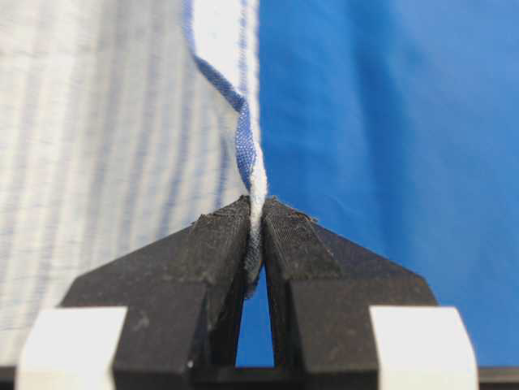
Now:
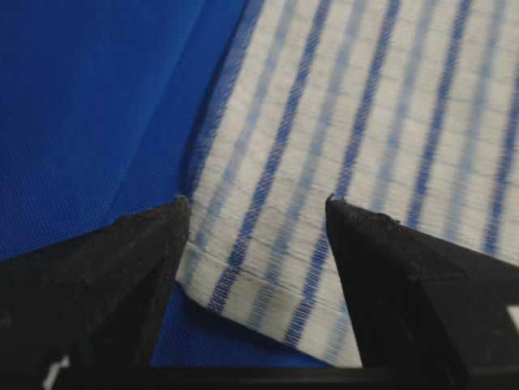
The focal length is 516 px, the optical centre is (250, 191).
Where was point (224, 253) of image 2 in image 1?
out of view
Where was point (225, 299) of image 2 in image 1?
out of view
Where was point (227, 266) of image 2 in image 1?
out of view
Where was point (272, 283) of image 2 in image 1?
out of view
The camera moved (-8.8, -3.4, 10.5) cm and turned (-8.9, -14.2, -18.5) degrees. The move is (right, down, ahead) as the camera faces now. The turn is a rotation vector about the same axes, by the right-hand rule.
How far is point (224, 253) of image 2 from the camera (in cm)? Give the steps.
Match in image 1: out of view, so can't triangulate
Depth by eye ~ 18.5 cm
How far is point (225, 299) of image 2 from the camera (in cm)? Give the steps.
Match in image 1: out of view, so can't triangulate
Depth by eye ~ 18.0 cm
